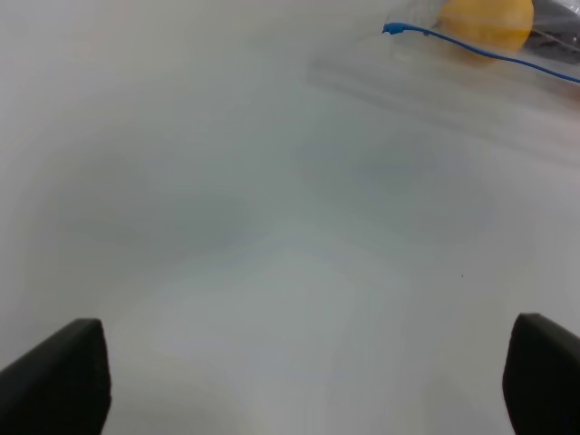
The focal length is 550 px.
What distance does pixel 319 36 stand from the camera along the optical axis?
1.218 ft

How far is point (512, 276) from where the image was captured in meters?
0.315

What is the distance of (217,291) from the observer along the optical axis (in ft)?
1.012

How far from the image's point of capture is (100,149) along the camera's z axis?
0.338 m

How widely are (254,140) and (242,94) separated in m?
0.034

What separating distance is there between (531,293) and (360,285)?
0.096 m

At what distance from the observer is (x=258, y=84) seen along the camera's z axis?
0.357m

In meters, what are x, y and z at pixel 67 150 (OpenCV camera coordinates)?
(-0.134, -0.039, 0.337)

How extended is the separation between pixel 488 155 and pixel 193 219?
0.606ft

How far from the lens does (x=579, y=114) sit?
0.354 metres

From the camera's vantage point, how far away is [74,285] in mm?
308

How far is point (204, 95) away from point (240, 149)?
0.045 m

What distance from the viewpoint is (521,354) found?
0.352 ft

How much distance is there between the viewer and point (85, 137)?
0.340 m

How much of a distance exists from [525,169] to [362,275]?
4.80 inches

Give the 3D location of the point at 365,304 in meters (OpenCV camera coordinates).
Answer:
(0.043, 0.050, 0.307)

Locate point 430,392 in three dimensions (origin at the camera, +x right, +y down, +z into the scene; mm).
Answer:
(74, 93, 291)

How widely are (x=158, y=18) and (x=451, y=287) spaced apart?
257 mm
